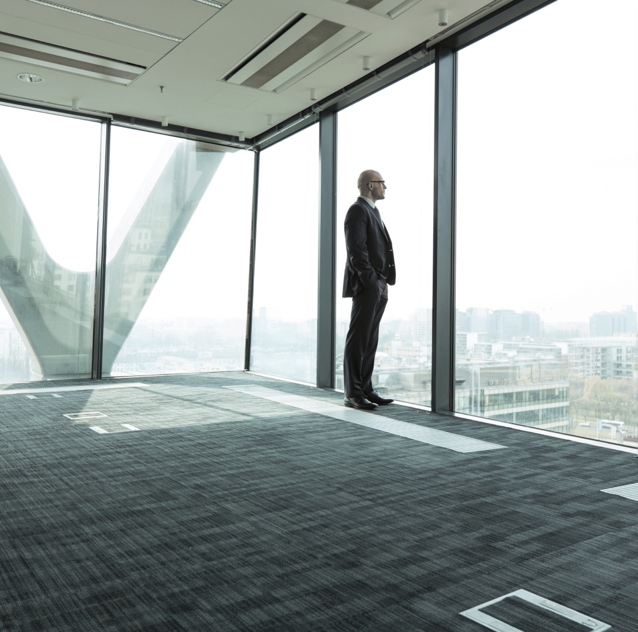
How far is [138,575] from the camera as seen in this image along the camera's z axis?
1477 mm

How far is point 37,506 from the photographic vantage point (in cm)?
198

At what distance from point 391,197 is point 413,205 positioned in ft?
0.92

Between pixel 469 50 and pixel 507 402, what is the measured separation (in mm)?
2455

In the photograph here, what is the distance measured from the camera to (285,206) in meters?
6.41

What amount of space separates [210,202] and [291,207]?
113 cm

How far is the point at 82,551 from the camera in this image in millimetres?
1618

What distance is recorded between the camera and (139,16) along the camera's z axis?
156 inches

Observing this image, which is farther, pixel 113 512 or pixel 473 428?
pixel 473 428

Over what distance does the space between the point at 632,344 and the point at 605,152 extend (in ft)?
3.49

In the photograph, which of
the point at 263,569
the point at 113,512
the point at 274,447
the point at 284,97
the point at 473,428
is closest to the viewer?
the point at 263,569

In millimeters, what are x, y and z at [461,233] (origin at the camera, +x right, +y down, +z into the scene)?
(1000, -579, 4069)

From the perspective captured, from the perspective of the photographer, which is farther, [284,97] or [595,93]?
[284,97]

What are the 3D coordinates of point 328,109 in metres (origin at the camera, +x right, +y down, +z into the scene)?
(0.09, -1.99, 5.58)

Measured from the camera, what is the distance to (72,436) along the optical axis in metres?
3.11

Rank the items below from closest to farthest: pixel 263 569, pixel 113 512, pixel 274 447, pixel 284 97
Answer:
pixel 263 569
pixel 113 512
pixel 274 447
pixel 284 97

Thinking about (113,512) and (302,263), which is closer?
(113,512)

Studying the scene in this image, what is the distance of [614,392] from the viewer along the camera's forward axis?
307cm

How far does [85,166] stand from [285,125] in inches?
84.7

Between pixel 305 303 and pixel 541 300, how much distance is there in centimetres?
290

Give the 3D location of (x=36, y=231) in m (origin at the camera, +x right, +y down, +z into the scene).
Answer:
(-2.87, -0.86, 5.89)

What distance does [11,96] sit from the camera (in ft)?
18.4

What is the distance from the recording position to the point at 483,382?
385 cm
